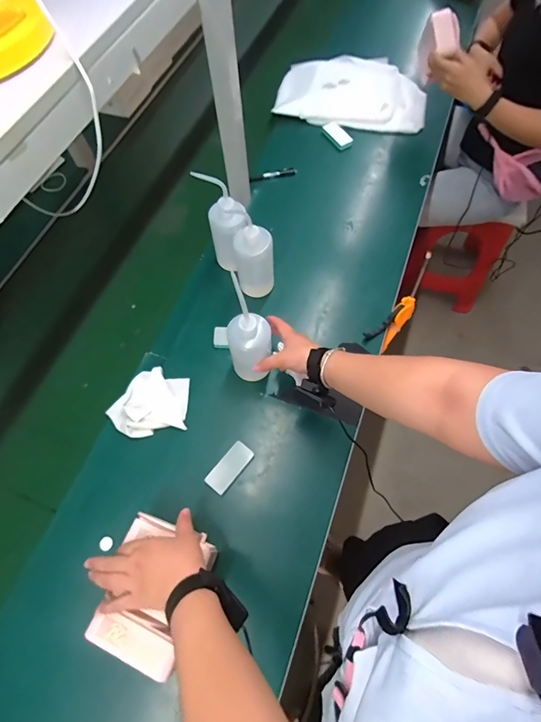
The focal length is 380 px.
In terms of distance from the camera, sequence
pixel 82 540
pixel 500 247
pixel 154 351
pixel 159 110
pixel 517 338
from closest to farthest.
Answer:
pixel 82 540 < pixel 154 351 < pixel 159 110 < pixel 500 247 < pixel 517 338

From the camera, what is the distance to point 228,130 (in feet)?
2.455

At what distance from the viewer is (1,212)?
15.48 inches

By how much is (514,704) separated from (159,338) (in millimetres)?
712

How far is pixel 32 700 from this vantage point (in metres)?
0.575

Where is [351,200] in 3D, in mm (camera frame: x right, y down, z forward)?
(202, -400, 937)

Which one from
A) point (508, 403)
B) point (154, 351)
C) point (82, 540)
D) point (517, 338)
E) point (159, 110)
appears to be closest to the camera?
point (508, 403)

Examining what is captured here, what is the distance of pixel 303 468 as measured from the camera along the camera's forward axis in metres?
0.679

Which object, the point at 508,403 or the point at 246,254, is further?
the point at 246,254

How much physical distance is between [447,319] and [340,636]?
1.416 meters

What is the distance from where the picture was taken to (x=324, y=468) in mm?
679

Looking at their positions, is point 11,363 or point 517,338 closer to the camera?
point 11,363

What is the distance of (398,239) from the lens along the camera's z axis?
0.926m

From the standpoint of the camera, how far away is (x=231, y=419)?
0.707 meters

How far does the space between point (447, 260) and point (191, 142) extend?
3.377 feet

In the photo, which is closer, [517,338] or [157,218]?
[157,218]

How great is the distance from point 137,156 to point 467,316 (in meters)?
1.336

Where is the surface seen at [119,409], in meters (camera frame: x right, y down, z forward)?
(-0.283, 0.091, 0.705)

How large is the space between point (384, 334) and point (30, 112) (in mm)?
651

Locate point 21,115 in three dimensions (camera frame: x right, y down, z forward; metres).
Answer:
(-0.254, -0.250, 0.384)

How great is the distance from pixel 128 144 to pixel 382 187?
63.9 cm

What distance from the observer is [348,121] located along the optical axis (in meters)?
1.015

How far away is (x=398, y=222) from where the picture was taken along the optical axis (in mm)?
931
